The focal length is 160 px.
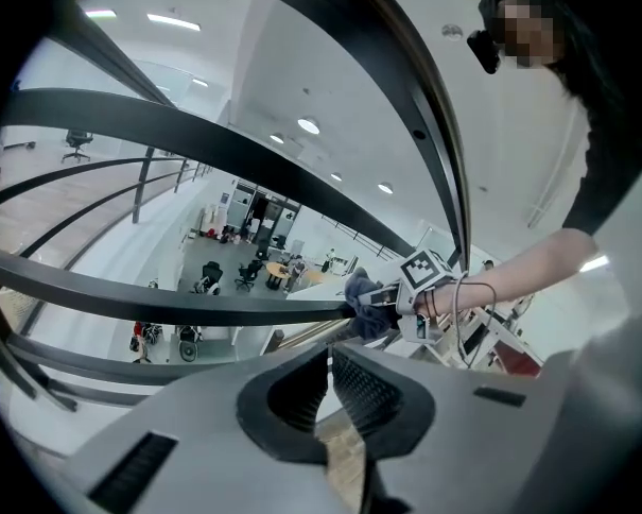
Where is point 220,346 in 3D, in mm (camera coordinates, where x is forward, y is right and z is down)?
(3108, -2368, 2053)

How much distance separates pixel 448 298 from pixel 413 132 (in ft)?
0.98

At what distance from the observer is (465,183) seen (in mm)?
301

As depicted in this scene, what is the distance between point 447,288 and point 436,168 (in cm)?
25.0

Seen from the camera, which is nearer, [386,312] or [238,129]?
[386,312]

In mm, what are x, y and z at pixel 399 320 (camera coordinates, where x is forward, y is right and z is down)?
(288, 158, 127)

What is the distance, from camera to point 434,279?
0.23 m

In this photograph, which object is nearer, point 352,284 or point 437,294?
point 437,294

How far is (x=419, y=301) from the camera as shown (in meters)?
0.26

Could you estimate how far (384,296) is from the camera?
306mm

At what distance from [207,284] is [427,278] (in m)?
4.68

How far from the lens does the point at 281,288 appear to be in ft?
21.54

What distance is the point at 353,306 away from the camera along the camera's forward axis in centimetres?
35.7

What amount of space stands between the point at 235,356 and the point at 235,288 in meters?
2.53

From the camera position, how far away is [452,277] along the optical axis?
23.9cm

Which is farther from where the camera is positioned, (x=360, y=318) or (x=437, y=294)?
(x=360, y=318)

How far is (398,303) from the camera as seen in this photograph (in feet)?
0.89
